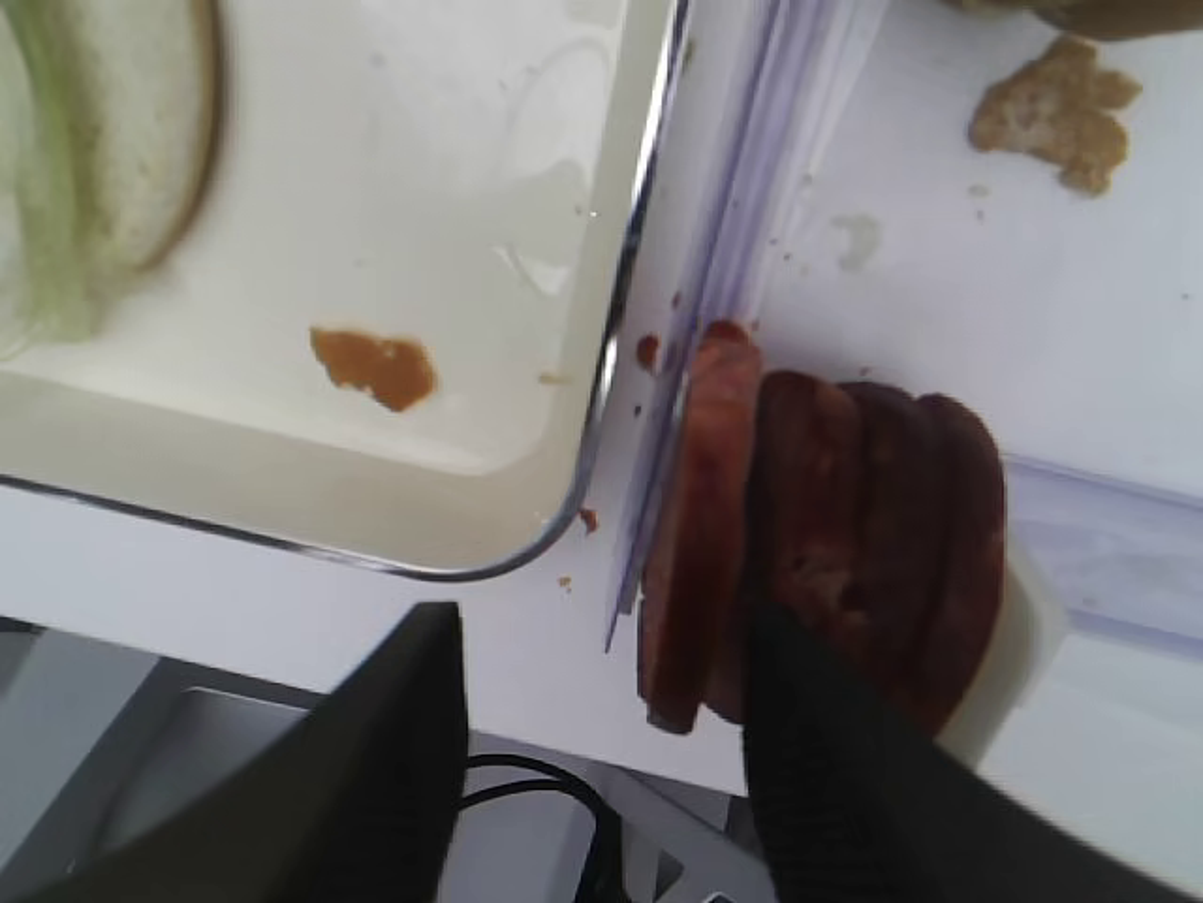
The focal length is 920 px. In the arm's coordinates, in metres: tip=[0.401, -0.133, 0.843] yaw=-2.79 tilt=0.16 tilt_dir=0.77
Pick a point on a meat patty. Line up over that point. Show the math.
Meat patty: pixel (696, 563)
Going straight down, the gripper lands at: (658, 427)
Offset right in the picture ≈ 0.011 m
Offset up in the picture ≈ 0.014 m, after correcting for the viewing angle (in raw pixels, the point is below the landing spot)
Picture right, in the arm's axes = (cos(yaw), sin(yaw)) = (cos(-2.79), sin(-2.79)) = (-0.939, -0.344)
Picture up, in the arm's axes = (-sin(yaw), cos(yaw)) = (0.344, -0.939)
Move = offset right × picture right + offset up × picture up = 0.011 × (-0.939, -0.344) + 0.014 × (0.344, -0.939) = (-0.006, -0.017) m
Target = tip + move = (0.401, -0.133) + (-0.006, -0.017) = (0.395, -0.150) m
Length of the move = √((-0.006)² + (-0.017)²) = 0.018 m
Lined up before moving (within 0.02 m)? 0.018 < 0.02, so yes
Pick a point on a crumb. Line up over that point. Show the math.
Crumb: pixel (1046, 111)
Going straight down, the gripper lands at: (658, 427)
Offset right in the picture ≈ 0.062 m
Offset up in the picture ≈ 0.062 m
Picture right, in the arm's axes = (cos(yaw), sin(yaw)) = (cos(-2.79), sin(-2.79)) = (-0.939, -0.344)
Picture up, in the arm's axes = (-sin(yaw), cos(yaw)) = (0.344, -0.939)
Move = offset right × picture right + offset up × picture up = 0.062 × (-0.939, -0.344) + 0.062 × (0.344, -0.939) = (-0.037, -0.080) m
Target = tip + move = (0.401, -0.133) + (-0.037, -0.080) = (0.364, -0.213) m
Length of the move = √((-0.037)² + (-0.080)²) = 0.088 m
Lined up before moving (within 0.02 m)? 0.088 ≥ 0.02, so no
